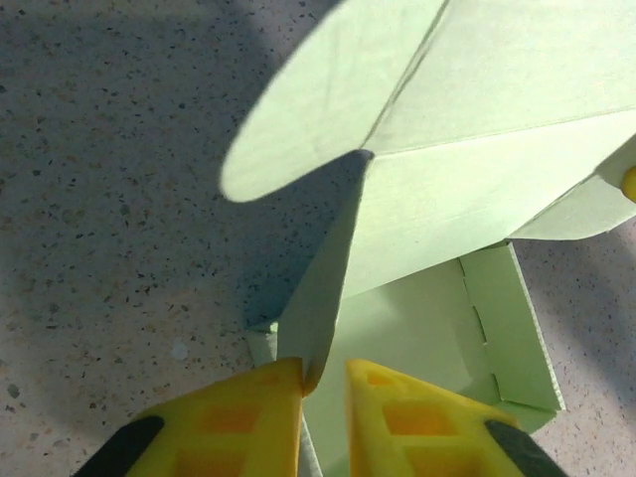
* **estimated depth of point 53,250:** 17 centimeters
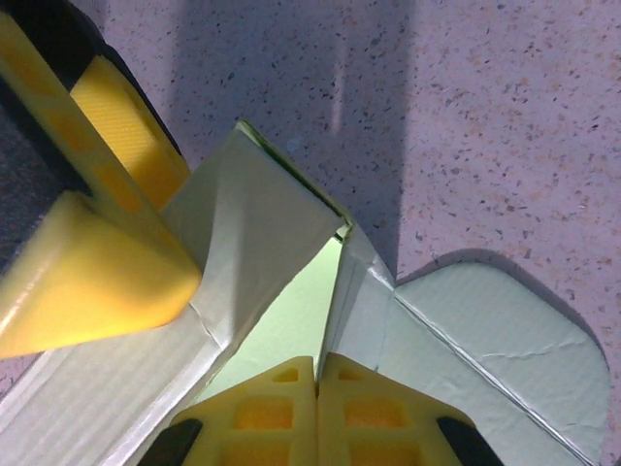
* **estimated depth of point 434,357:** 16 centimeters
